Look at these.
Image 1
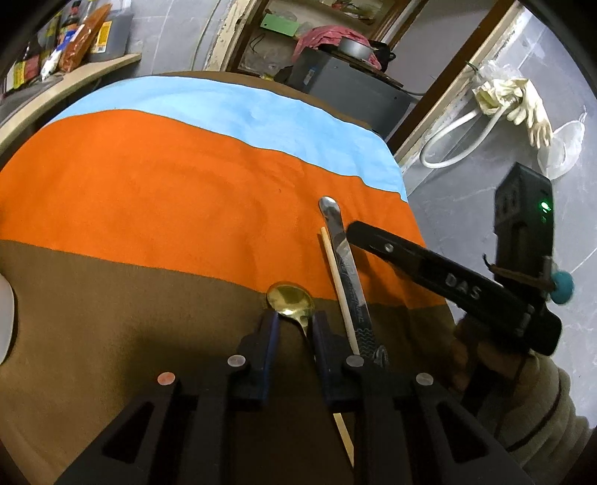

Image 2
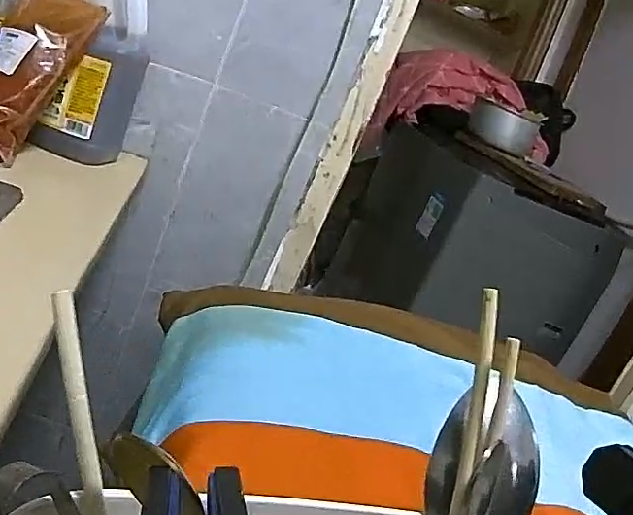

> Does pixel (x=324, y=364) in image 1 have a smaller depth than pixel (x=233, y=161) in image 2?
yes
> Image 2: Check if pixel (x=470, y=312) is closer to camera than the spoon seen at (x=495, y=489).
no
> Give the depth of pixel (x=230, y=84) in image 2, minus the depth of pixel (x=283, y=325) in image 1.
59 centimetres
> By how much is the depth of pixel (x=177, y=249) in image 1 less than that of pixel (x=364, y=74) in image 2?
62 centimetres
